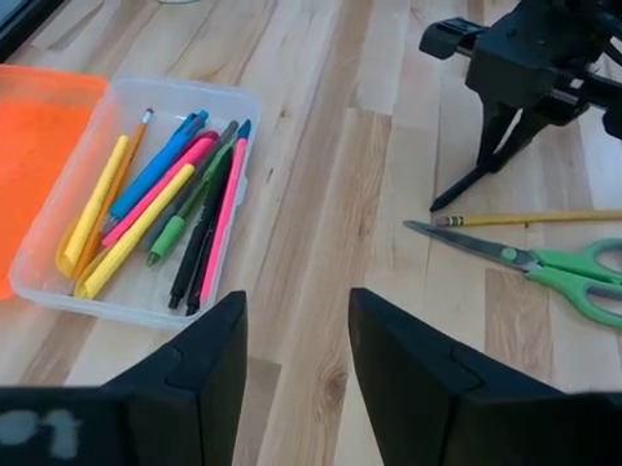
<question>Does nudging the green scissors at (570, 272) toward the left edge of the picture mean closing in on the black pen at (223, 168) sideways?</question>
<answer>yes</answer>
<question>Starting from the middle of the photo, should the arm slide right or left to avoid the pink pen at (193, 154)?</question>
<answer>right</answer>
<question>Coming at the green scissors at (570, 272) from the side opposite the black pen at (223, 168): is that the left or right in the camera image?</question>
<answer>right</answer>
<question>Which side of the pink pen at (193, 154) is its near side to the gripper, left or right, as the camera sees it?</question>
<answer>right</answer>
